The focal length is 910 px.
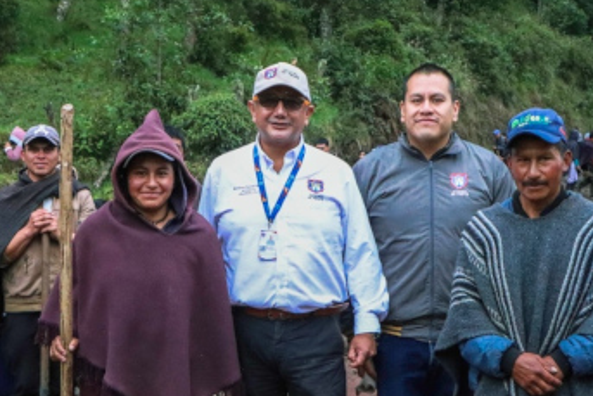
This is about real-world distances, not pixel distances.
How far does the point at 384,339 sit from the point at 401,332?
0.09 m

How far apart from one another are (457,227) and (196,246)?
1.12m

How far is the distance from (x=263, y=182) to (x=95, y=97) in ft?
46.1

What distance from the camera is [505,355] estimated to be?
325cm

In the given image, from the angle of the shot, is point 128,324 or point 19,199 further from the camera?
point 19,199

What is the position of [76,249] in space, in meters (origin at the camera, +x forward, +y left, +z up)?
(3.66, 0.88, -0.21)

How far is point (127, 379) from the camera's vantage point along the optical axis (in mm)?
3503

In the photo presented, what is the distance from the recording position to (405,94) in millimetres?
4023

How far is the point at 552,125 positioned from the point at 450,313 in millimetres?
790

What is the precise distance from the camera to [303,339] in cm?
370

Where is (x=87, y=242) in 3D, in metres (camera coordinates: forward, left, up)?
(3.64, 0.83, -0.18)

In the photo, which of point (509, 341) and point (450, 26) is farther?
point (450, 26)

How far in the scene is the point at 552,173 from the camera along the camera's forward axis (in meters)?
3.36

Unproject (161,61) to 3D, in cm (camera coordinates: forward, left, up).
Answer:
(1583, 232, 234)

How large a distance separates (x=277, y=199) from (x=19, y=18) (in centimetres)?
1888

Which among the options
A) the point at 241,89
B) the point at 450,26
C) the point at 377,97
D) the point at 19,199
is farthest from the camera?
the point at 450,26

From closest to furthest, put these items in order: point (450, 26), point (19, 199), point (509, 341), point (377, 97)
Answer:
point (509, 341)
point (19, 199)
point (377, 97)
point (450, 26)

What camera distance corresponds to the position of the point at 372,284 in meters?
3.80

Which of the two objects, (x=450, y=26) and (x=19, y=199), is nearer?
(x=19, y=199)

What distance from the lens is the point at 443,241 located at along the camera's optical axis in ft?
12.7

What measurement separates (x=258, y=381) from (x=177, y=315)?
18.9 inches

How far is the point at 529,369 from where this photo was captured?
3.20 metres

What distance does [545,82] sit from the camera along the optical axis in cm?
3174
